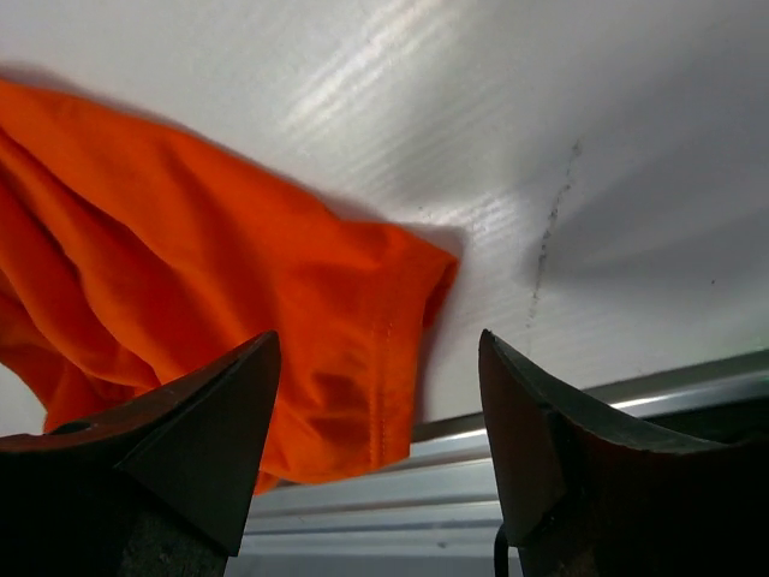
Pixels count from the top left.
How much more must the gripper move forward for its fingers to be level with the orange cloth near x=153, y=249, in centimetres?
6.9 centimeters
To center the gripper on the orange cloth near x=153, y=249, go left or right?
left
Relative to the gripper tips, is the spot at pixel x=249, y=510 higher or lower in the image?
lower
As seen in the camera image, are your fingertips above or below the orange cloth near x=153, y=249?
below
